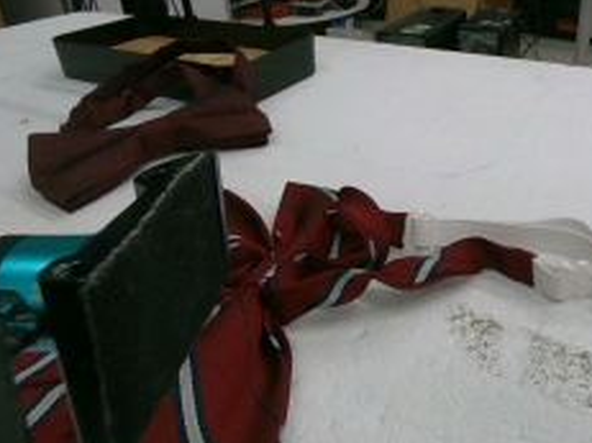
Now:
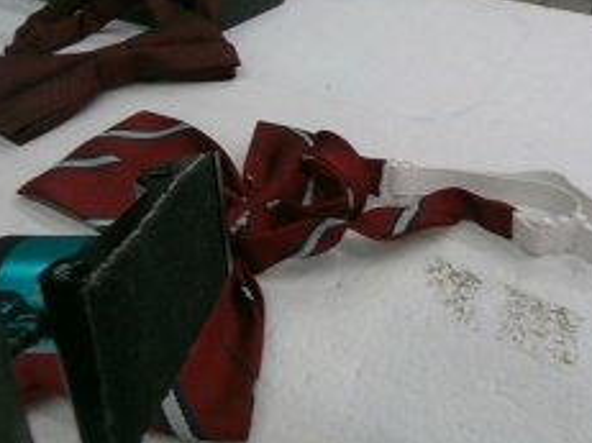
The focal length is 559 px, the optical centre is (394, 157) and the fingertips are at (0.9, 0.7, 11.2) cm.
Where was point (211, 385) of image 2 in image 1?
[238, 429]
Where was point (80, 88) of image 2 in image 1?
[126, 158]
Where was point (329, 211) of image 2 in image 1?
[353, 263]
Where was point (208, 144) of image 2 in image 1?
[241, 206]
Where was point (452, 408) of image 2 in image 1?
out of view
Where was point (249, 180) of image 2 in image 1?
[278, 236]
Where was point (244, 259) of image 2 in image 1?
[272, 310]
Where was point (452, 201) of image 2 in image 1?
[472, 249]
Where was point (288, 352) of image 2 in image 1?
[313, 399]
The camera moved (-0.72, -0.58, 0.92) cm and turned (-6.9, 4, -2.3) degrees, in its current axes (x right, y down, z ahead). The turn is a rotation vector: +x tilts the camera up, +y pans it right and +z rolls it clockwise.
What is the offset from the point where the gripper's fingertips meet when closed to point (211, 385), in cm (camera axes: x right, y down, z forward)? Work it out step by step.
In image 1: (238, 429)
Lens distortion: small
Corrected for the turn = (238, 429) rotated by (6.9, -4, 2.3) degrees = (195, 348)
Disparity in y = 348 - 385 = -37 px
Pixels from centre = 348 - 157 = 191 px
Depth = (focal length * move down - pixels from centre * move ahead) / disparity = (559 * (-0.58) - 191 * 0.92) / (-37) = (-324.22 - 175.72) / (-37) = -499.94 / (-37) = 13.5 cm
Right of the camera = (x - centre x) * depth / focal length = (211 - 394) * 13.5 / 559 = -4.4 cm
Down from the camera = (y - centre y) * depth / focal length = (385 - 157) * 13.5 / 559 = 5.5 cm
Offset = (right, down, depth) - fingertips = (-4.4, 5.5, 13.5) - (0.9, 0.7, 11.2) = (-5.3, 4.8, 2.3) cm
Between the fingers? no
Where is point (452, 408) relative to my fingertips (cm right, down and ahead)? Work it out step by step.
In image 1: out of view, so can't triangulate
Depth by eye ~ 14.4 cm
Right of the camera = (x - centre x) * depth / focal length = (452 - 394) * 14.4 / 559 = 1.5 cm
Down from the camera = (y - centre y) * depth / focal length = (408 - 157) * 14.4 / 559 = 6.5 cm
Offset = (right, down, depth) - fingertips = (1.5, 6.5, 14.4) - (0.9, 0.7, 11.2) = (0.6, 5.8, 3.2) cm
Between the fingers? no
